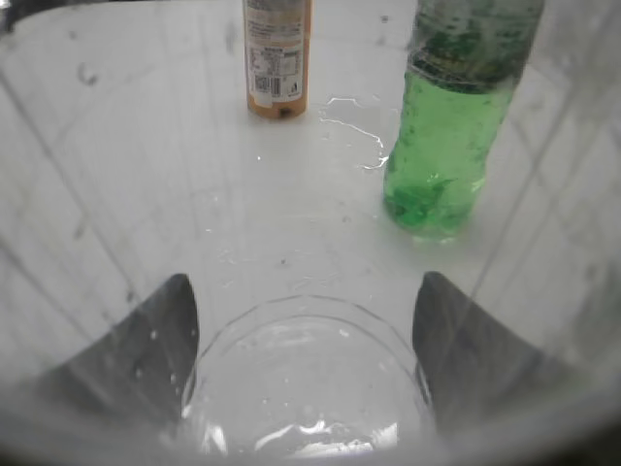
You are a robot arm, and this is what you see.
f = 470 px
Q1. Is the spot at <423, 120> more remote from the camera than the spot at <366, 27>? (Y/N)
A1. N.

Q2. Is the spot at <201, 134> more remote from the camera than the spot at <355, 236>? (Y/N)
A2. Y.

Q3. Is the spot at <394, 246> more remote from the camera than the spot at <384, 29>? (Y/N)
A3. N.

Q4. Find the distance between the spot at <347, 201> and the camera. In cm, please. Roughly is fine.
A4. 32 centimetres.

Q5. Let me check the distance from the spot at <366, 27> to the spot at <347, 201>. In cm, please. Roughly is fine.
A5. 30 centimetres.

